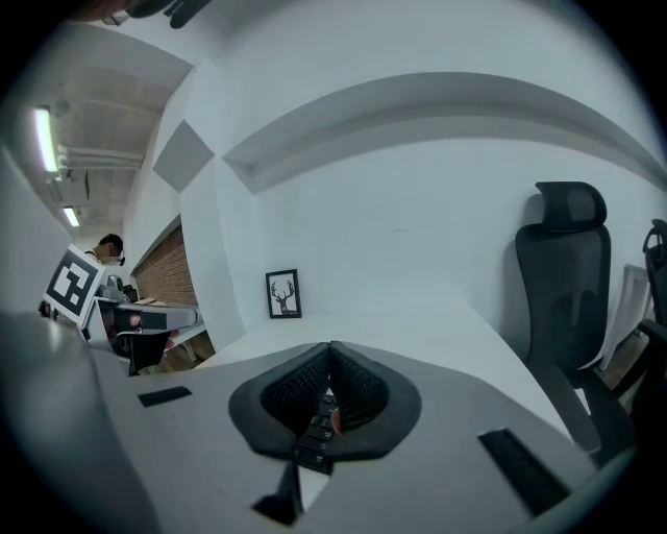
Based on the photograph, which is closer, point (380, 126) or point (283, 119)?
point (283, 119)

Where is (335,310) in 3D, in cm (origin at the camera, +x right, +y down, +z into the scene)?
(0.9, 18.8, 60.6)

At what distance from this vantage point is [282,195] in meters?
0.605

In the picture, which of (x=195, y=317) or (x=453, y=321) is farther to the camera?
(x=195, y=317)

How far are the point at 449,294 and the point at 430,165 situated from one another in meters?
0.433

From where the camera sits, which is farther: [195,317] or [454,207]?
[195,317]

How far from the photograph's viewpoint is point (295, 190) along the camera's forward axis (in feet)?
1.912

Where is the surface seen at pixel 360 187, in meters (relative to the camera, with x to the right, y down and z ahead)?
(0.093, -0.258, 0.502)

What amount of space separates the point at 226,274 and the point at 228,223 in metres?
0.196

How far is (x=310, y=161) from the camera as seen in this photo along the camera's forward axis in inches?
21.30

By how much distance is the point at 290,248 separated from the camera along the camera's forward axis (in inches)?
24.91

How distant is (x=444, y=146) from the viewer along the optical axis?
382 millimetres

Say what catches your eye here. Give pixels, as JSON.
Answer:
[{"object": "keys", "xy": [312, 432]}]

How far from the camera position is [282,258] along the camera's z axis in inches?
25.70

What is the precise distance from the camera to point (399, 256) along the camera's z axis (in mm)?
497

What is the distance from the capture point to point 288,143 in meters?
0.535

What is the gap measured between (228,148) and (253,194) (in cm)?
22.9

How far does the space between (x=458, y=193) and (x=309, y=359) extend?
1.932 ft
